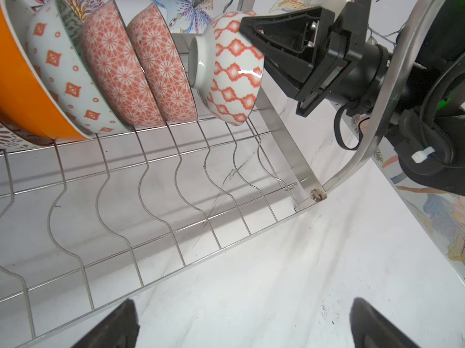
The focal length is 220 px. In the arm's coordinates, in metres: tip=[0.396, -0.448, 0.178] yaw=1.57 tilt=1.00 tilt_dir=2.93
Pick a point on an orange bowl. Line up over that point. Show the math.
Orange bowl: pixel (5, 76)
Going straight down, the gripper lands at: (194, 315)
Gap right in the picture ≈ -0.155 m
Gap up in the picture ≈ 0.132 m
Picture right, in the arm's axes = (cos(yaw), sin(yaw)) = (cos(1.57), sin(1.57)) = (0.001, 1.000)
Picture up, in the arm's axes = (-sin(yaw), cos(yaw)) = (-1.000, 0.001)
Move = gap right × picture right + gap up × picture up = -0.155 × (0.001, 1.000) + 0.132 × (-1.000, 0.001) = (-0.132, -0.155) m
Goal = tip + move = (0.396, -0.448) + (-0.132, -0.155) = (0.264, -0.603) m
Length of the move = √((-0.132)² + (-0.155)²) = 0.204 m
Lined up to begin with (within 0.02 m)? 0.204 ≥ 0.02, so no
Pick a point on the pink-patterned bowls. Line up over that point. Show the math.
Pink-patterned bowls: pixel (112, 60)
Going straight down, the gripper lands at: (194, 315)
Gap right in the picture ≈ -0.098 m
Gap up in the picture ≈ 0.166 m
Picture right, in the arm's axes = (cos(yaw), sin(yaw)) = (cos(1.57), sin(1.57)) = (0.001, 1.000)
Picture up, in the arm's axes = (-sin(yaw), cos(yaw)) = (-1.000, 0.001)
Move = gap right × picture right + gap up × picture up = -0.098 × (0.001, 1.000) + 0.166 × (-1.000, 0.001) = (-0.166, -0.098) m
Goal = tip + move = (0.396, -0.448) + (-0.166, -0.098) = (0.230, -0.546) m
Length of the move = √((-0.166)² + (-0.098)²) = 0.193 m
Lined up to begin with (within 0.02 m)? 0.193 ≥ 0.02, so no
